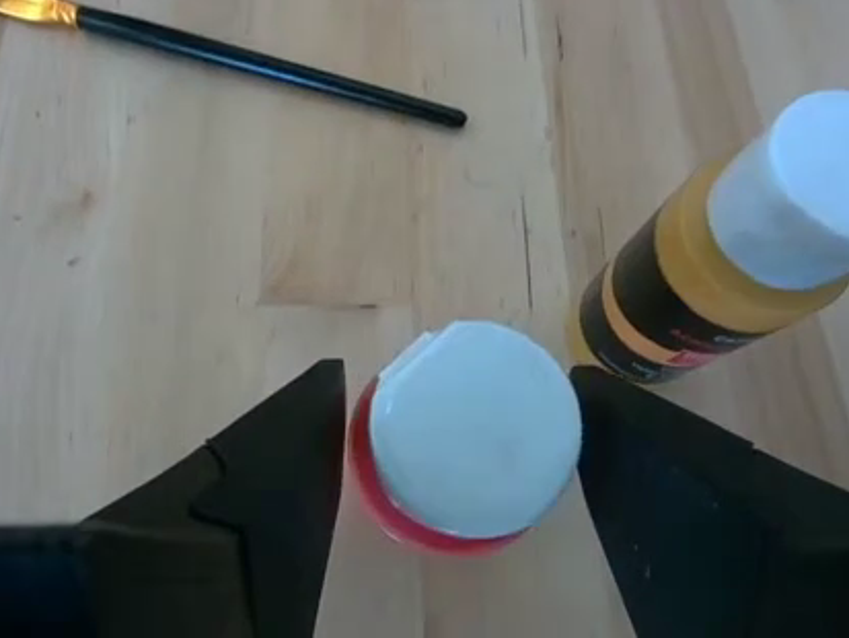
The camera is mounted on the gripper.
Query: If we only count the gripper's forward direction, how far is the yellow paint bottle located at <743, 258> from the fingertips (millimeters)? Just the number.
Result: 9
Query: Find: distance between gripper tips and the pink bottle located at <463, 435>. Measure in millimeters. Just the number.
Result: 23
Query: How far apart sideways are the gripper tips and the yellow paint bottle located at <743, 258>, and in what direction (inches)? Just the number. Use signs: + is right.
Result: +1.9
